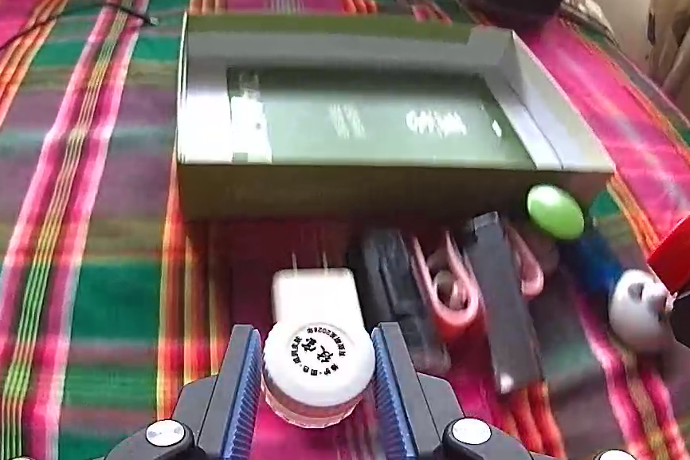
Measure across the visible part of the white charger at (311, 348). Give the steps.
True size: about 2.5 cm
Opposite edges: (265, 348), (372, 348)
Size in the image = 372 - 265 = 107 px
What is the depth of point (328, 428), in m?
0.167
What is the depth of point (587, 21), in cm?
50.4
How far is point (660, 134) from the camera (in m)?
0.361
